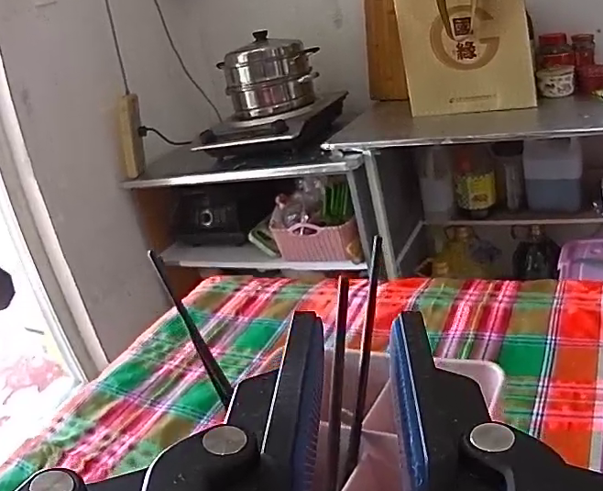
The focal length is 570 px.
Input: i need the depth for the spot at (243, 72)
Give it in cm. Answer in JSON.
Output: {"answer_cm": 145}
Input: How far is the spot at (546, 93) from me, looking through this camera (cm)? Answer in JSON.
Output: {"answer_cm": 127}
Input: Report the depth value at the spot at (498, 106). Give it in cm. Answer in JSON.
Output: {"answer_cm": 126}
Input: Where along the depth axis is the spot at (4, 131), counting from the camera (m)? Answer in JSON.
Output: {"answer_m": 1.32}
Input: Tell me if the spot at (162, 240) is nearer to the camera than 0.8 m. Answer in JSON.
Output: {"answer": false}
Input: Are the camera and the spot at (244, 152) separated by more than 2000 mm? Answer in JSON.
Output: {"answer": false}
